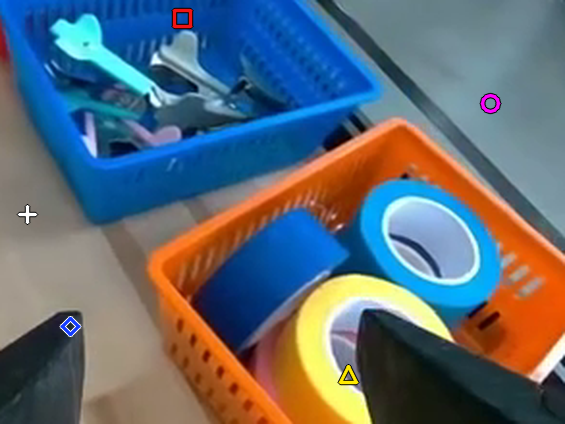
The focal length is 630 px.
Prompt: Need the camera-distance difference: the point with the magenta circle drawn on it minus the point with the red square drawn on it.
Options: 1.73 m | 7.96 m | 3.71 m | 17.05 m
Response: 1.73 m

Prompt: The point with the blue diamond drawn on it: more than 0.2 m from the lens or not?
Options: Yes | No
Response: No

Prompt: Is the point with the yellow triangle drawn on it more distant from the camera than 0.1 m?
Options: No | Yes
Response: Yes

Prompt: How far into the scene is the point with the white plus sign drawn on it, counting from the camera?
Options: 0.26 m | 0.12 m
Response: 0.26 m

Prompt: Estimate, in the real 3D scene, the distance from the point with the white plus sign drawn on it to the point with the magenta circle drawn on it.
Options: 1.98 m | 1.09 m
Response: 1.98 m

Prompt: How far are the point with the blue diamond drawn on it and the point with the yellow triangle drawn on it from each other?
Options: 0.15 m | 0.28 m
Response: 0.15 m

